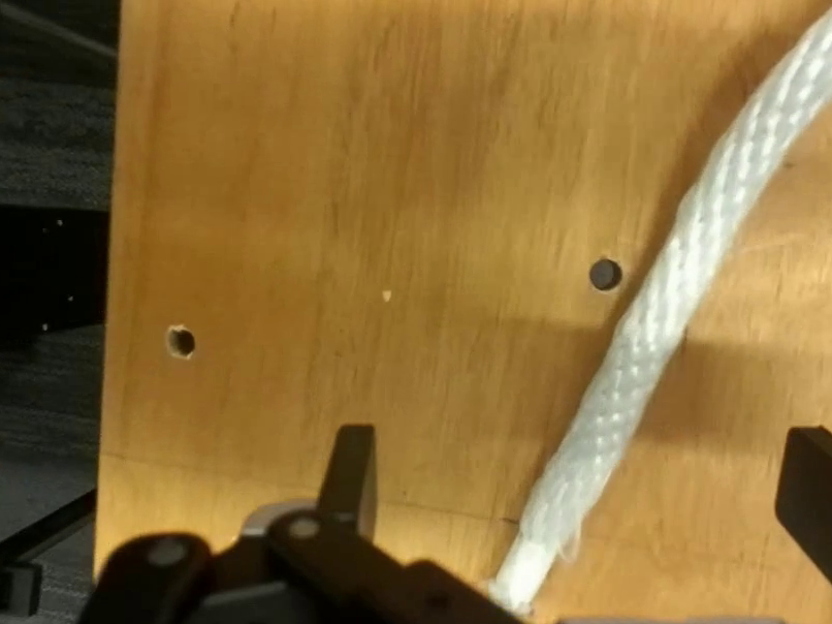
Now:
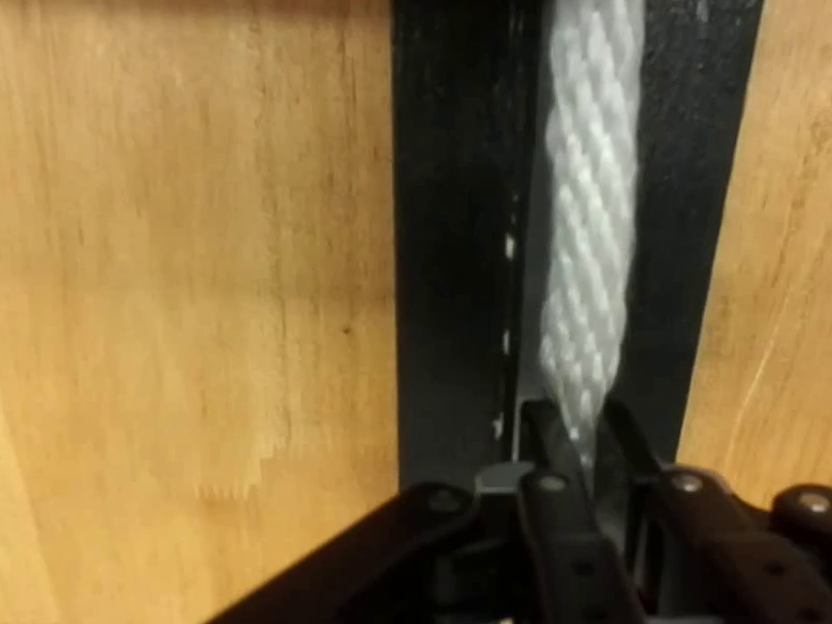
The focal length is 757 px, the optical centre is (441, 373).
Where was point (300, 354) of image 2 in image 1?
out of view
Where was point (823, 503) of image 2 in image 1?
on the gripper
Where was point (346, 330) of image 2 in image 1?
out of view
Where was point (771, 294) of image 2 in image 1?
out of view
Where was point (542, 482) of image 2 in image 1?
on the gripper
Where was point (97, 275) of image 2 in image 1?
out of view
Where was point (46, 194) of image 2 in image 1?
out of view
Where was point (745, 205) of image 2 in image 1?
out of view
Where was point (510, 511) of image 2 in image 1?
on the gripper
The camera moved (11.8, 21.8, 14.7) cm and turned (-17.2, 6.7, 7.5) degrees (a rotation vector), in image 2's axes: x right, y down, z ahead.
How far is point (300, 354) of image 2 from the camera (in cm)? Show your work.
Same point in image 1: out of view, so can't triangulate
Depth by eye ≈ 22.7 cm
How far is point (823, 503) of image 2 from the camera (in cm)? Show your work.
Same point in image 1: it moves with the camera, so can't triangulate
Depth by eye ≈ 11.9 cm
